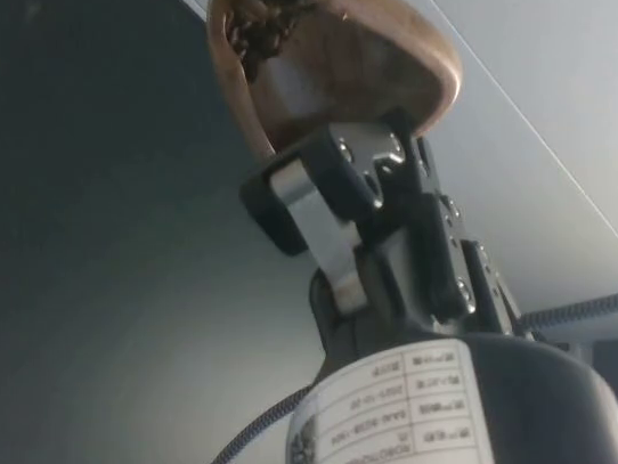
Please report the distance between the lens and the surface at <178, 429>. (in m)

1.16 m

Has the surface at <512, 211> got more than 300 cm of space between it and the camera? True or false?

False

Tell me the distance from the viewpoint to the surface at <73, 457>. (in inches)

40 in

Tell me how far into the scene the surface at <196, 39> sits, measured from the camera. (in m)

1.37 m

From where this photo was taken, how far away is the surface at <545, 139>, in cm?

138 cm

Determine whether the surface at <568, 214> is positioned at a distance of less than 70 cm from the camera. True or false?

False

